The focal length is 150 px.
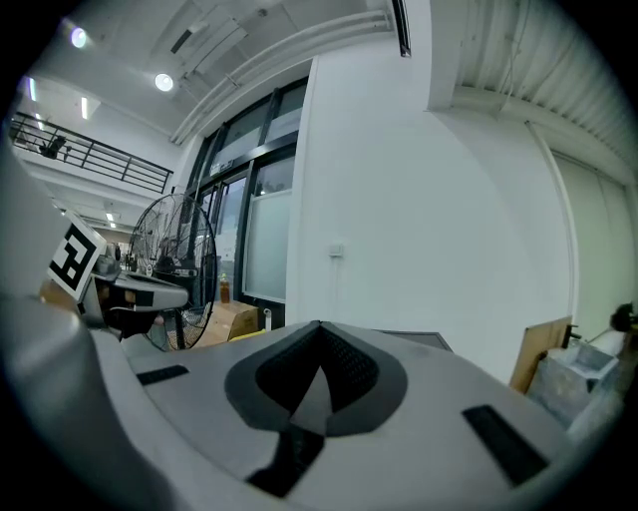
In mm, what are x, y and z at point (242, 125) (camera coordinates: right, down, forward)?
(-1755, -2690, 2507)

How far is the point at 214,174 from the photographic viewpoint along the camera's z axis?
7.225ft

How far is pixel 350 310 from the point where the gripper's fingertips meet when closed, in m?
0.871

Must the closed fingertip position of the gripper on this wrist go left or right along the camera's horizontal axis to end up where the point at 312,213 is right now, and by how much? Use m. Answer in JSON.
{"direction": "left", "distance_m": 0.071}

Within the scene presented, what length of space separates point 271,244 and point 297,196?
2.333ft

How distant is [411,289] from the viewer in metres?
0.772

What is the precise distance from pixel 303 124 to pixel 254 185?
3.456 ft

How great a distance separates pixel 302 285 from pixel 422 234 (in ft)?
2.763

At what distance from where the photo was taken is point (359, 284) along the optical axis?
2.927 ft

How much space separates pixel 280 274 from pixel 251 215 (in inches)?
35.84

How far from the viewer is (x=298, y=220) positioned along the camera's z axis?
1108 millimetres

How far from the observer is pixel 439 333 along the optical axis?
1.531ft

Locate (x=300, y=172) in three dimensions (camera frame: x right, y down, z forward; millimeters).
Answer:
(-188, -634, 1165)

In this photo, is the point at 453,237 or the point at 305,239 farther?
the point at 305,239

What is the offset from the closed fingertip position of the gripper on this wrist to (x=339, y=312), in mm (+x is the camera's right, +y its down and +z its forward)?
(111, 357, 810)

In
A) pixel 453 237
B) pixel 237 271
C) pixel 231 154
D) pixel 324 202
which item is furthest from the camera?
pixel 231 154

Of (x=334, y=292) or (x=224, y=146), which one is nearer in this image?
(x=334, y=292)

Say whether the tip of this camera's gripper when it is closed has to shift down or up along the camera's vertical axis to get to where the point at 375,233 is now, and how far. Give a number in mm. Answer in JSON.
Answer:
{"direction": "up", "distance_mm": 149}

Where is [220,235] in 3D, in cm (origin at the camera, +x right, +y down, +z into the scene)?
(-156.1, -20.7, 203.8)

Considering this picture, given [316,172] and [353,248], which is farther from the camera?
[316,172]

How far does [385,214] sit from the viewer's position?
2.888 ft

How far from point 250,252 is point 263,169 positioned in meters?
1.168

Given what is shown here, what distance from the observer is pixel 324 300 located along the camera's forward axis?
3.166 feet

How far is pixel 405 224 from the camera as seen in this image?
0.828 m

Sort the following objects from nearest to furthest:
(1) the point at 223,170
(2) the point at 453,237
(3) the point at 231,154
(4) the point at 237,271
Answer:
(2) the point at 453,237 < (4) the point at 237,271 < (1) the point at 223,170 < (3) the point at 231,154

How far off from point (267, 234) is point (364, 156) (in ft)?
4.168

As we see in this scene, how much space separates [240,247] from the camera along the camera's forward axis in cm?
173.7
